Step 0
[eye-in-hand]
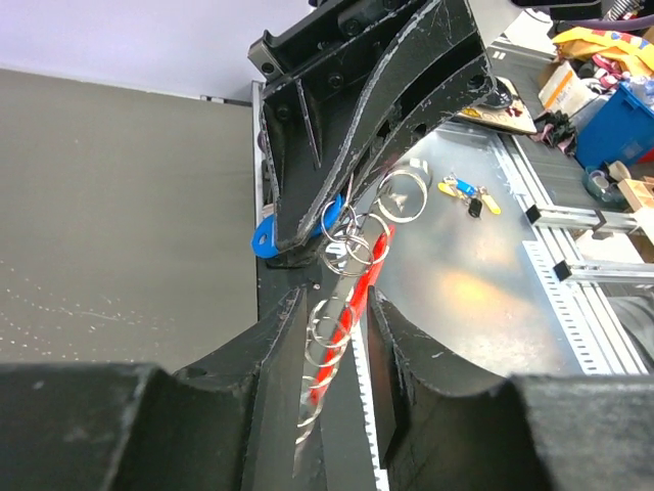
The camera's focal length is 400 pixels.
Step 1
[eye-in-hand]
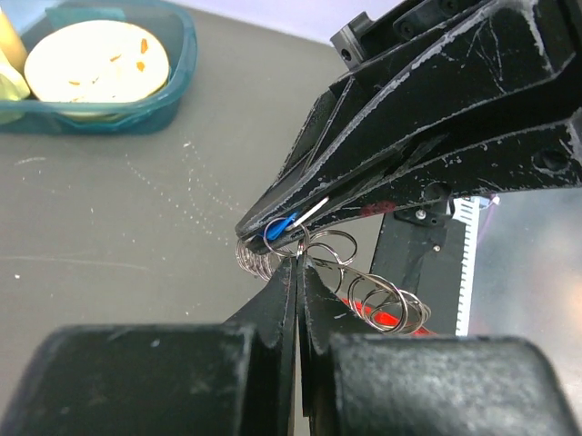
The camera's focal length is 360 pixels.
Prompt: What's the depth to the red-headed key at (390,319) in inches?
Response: 16.7

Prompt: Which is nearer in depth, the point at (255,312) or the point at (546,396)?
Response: point at (546,396)

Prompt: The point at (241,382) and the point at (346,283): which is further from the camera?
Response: point at (346,283)

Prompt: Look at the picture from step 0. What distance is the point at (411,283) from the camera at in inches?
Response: 22.9

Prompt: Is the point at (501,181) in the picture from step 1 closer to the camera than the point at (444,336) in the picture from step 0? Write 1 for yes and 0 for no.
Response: 1

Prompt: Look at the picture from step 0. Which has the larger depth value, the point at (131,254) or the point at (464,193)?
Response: point at (464,193)

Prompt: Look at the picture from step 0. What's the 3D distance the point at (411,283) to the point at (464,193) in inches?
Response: 9.7

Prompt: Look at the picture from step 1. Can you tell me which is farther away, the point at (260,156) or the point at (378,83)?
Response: point at (260,156)

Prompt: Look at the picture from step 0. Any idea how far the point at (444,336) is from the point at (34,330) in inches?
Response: 19.0

